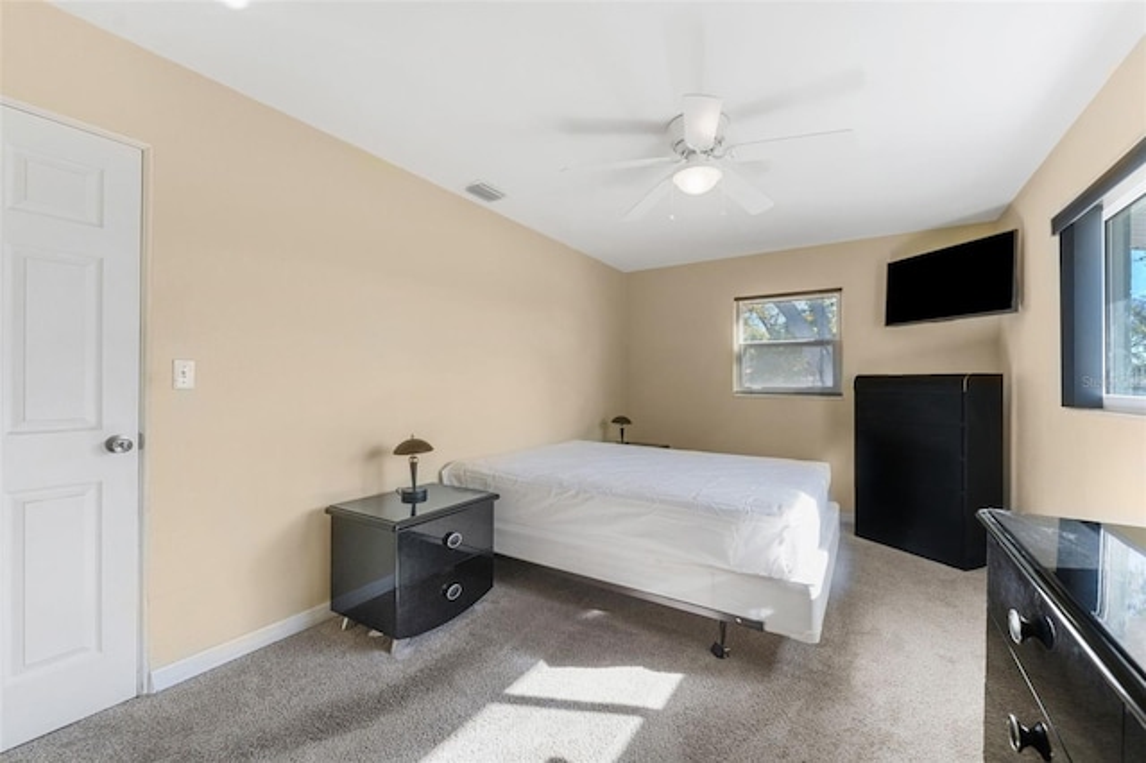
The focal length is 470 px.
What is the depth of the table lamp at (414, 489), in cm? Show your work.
Edge pixels: (414, 436), (405, 504)
True size ≈ 35.8 cm
Size in the image = √((414 − 405)² + (504 − 436)²) = 69 px
Distance = focal length × true size / size in the image = 470 × 35.8 / 69 = 243.9 cm
